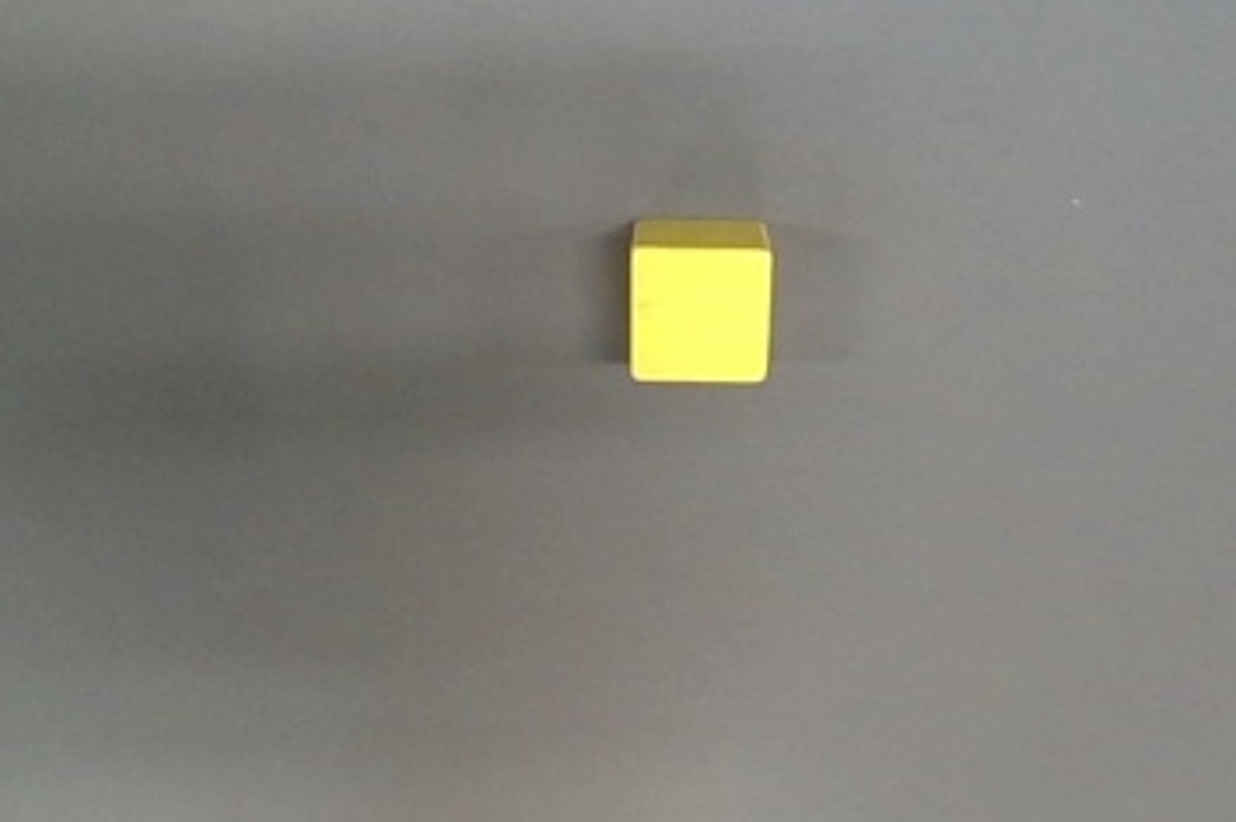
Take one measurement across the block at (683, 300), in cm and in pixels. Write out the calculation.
Real size: about 5.2 cm
Endpoints: (625, 300), (772, 300)
Apparent size = 772 - 625 = 147 px
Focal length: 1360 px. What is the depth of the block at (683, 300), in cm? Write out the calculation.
Distance from the camera = focal length * real size / apparent size = 1360 * 5.2 / 147 = 48.1 cm
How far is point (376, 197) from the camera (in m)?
0.51
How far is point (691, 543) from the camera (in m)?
0.57
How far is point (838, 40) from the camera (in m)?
0.49
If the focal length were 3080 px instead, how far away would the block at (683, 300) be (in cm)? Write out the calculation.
Distance from the camera = focal length * real size / apparent size = 3080 * 5.2 / 147 = 109.0 cm
